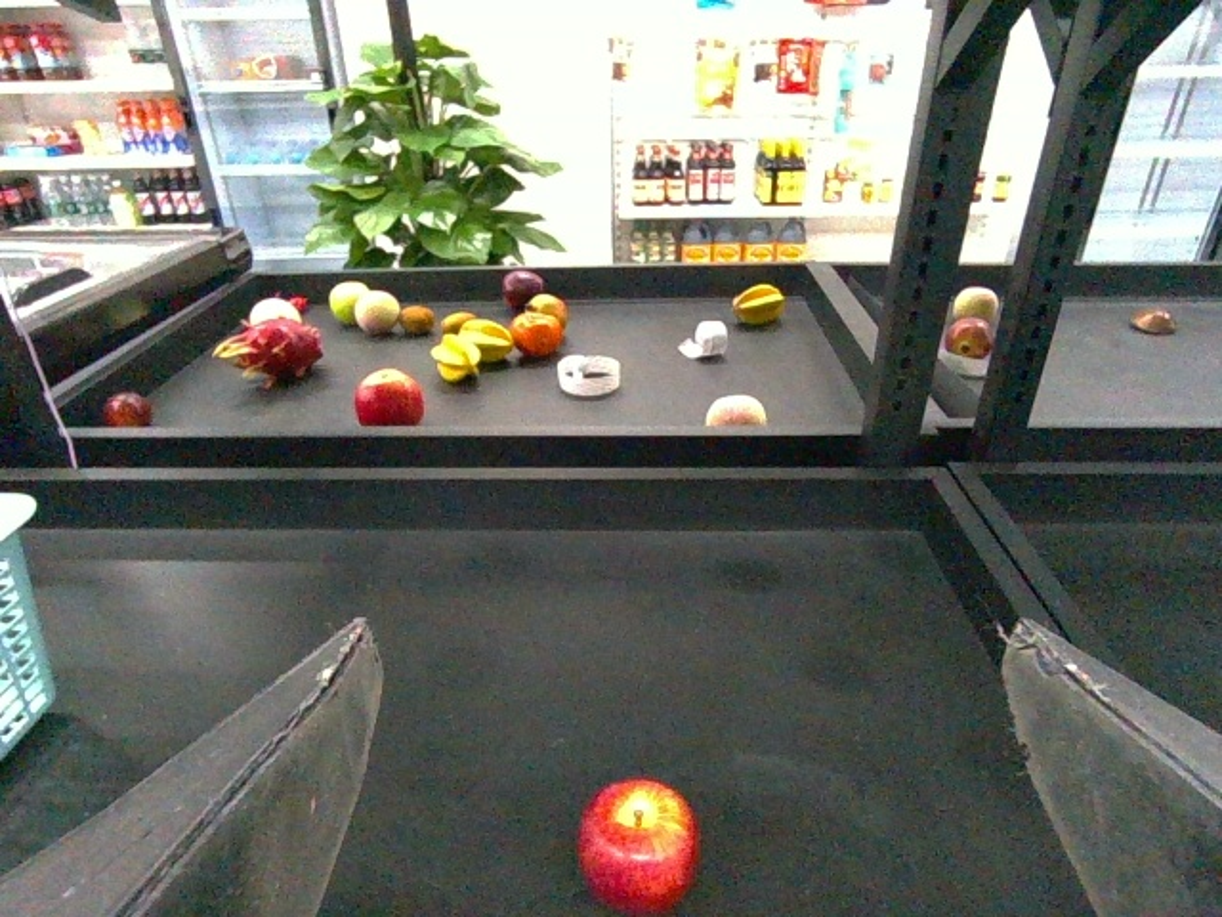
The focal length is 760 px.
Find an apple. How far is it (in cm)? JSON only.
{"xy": [638, 843], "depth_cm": 46.0}
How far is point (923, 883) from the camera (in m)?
0.50
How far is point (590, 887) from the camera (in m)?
0.47
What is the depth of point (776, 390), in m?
1.15
